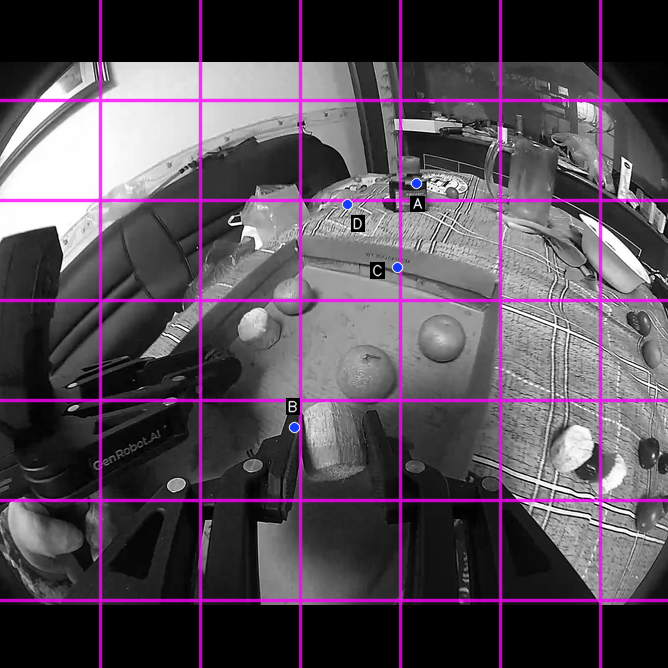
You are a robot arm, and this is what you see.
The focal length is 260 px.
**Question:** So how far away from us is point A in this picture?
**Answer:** 29.2 centimeters.

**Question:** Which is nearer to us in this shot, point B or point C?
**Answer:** Point B.

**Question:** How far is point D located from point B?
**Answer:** 36.7 centimeters.

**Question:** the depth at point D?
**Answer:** 35.7 centimeters.

